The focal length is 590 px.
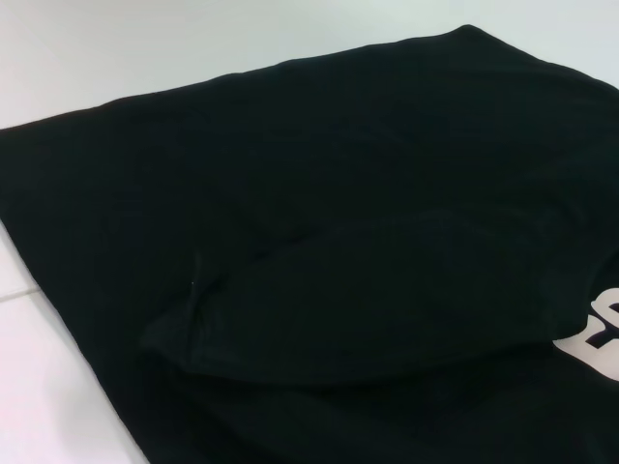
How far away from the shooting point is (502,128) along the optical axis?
1.537ft

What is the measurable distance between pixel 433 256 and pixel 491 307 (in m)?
0.041

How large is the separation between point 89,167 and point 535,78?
40.7cm

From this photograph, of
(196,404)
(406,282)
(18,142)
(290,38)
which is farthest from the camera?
(290,38)

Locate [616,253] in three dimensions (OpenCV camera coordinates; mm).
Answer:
(183, 11, 348)

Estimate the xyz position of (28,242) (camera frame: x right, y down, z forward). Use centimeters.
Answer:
(-14.8, 0.4, 32.2)

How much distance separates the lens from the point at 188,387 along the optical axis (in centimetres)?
25.0

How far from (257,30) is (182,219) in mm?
333

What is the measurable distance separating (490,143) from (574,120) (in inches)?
3.76

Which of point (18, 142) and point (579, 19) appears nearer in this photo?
point (18, 142)

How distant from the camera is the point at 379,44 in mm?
587

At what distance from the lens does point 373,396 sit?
25.5 cm

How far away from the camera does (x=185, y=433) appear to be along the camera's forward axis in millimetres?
237

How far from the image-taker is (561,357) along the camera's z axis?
282 mm

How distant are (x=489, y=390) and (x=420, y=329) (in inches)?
1.59

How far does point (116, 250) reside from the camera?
1.040 ft

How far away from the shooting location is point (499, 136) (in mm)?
456

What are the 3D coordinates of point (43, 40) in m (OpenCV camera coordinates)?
(-0.236, -0.178, 0.540)

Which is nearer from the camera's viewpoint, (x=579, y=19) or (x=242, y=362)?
(x=242, y=362)

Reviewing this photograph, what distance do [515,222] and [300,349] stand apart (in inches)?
6.82

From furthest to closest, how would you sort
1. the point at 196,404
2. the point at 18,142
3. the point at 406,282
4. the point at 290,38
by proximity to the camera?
the point at 290,38 > the point at 18,142 > the point at 406,282 > the point at 196,404

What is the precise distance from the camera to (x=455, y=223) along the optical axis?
342 millimetres

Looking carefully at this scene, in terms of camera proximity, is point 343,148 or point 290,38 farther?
point 290,38
